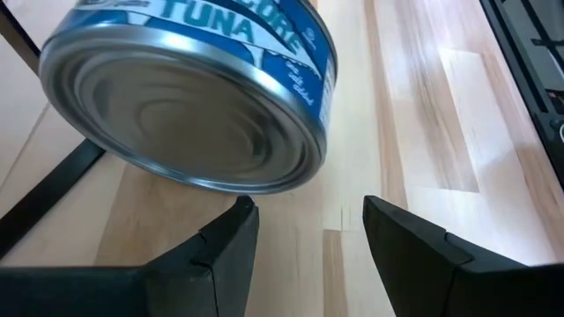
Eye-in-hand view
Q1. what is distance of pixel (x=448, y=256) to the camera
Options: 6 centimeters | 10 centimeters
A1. 6 centimeters

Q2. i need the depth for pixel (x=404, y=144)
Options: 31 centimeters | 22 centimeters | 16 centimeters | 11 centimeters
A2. 16 centimeters

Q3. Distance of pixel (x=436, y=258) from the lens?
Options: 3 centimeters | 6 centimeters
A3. 6 centimeters

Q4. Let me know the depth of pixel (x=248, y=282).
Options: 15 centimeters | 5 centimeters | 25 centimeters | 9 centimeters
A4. 9 centimeters

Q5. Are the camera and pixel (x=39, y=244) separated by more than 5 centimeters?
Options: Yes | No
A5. Yes

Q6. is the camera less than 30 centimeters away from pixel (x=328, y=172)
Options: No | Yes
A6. Yes

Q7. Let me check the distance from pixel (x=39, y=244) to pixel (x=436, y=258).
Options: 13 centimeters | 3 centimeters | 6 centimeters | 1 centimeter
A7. 13 centimeters

